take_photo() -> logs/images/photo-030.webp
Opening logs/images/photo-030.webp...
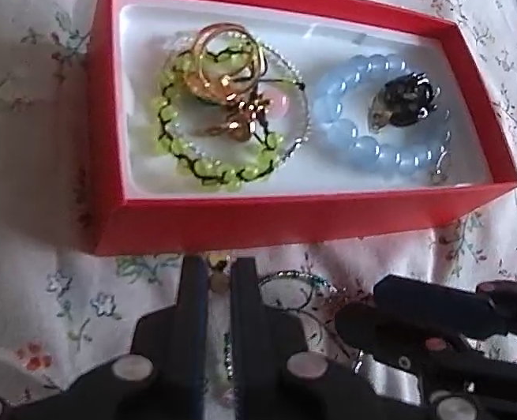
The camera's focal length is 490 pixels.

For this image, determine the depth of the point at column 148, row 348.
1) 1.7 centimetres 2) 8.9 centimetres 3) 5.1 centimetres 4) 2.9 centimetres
2
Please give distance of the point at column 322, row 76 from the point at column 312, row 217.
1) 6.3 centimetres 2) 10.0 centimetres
1
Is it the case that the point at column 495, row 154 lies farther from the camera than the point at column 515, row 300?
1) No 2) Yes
2
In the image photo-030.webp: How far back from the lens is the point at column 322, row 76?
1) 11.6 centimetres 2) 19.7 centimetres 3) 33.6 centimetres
2
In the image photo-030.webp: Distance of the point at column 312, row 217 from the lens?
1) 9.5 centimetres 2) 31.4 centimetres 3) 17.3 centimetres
3
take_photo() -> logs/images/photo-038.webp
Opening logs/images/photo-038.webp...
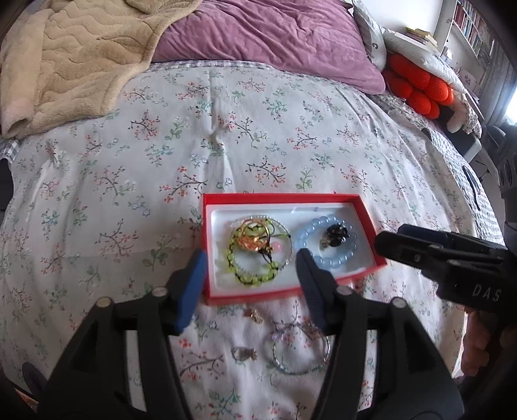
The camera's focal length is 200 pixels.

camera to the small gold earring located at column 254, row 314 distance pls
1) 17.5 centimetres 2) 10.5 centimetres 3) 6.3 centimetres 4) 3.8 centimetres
1
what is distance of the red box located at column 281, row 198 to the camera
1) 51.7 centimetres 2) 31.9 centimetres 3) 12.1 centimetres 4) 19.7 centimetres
4
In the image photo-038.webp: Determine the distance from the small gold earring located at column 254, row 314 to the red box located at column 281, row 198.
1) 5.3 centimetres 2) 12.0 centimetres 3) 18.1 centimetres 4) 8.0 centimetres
2
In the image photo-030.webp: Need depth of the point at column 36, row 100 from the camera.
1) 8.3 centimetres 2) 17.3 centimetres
2
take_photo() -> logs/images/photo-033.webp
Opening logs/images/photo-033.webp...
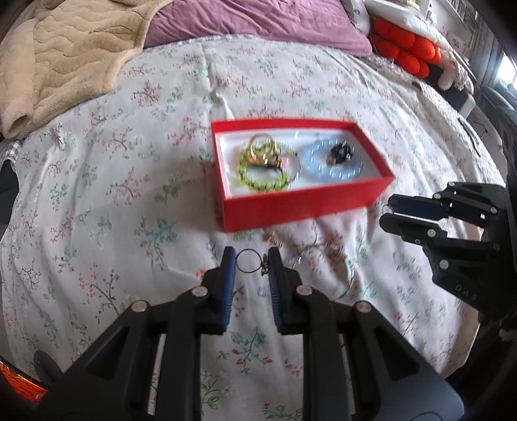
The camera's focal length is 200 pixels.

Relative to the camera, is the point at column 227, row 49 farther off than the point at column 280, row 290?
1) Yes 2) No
1
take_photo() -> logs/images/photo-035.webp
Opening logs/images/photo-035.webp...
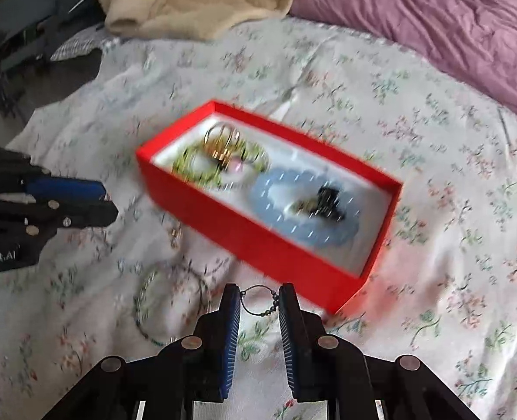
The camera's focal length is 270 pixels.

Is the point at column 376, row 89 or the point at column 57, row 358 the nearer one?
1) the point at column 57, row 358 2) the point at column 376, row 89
1
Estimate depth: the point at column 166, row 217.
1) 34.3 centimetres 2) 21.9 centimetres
2
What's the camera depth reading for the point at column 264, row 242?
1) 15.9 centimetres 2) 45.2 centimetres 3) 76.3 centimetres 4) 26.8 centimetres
1
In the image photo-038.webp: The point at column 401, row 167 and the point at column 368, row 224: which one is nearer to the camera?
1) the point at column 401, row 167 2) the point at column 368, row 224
2
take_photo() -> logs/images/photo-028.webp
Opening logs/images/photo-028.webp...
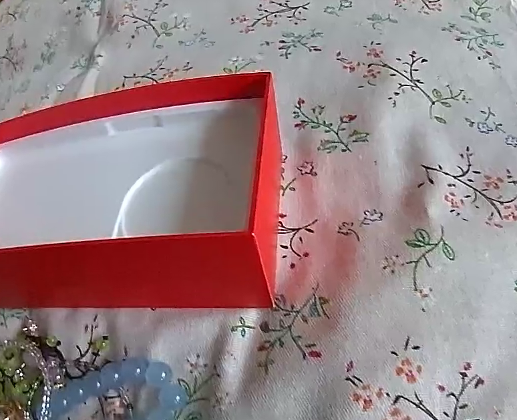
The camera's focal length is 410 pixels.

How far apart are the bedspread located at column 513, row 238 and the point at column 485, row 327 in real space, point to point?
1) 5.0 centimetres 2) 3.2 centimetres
1
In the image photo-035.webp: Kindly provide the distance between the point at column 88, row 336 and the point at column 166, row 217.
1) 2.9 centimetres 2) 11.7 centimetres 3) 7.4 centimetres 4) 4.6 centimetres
2
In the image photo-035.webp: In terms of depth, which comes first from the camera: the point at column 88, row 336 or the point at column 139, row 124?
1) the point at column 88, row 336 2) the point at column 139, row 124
1
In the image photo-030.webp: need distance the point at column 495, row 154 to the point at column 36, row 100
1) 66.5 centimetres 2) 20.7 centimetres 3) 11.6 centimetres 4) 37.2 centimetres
2
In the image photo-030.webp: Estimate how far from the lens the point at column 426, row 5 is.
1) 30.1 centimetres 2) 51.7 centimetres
1
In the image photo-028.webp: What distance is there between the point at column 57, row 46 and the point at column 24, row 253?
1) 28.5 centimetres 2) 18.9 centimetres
1
